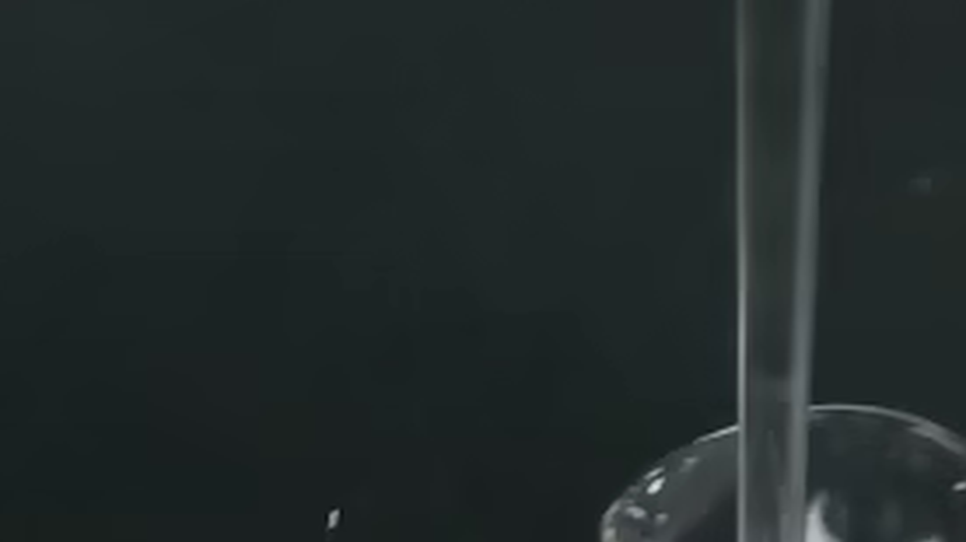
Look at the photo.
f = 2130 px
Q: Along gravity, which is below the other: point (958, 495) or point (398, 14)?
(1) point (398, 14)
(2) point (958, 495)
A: 1
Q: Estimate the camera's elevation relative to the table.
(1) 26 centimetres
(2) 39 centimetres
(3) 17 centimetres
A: 2
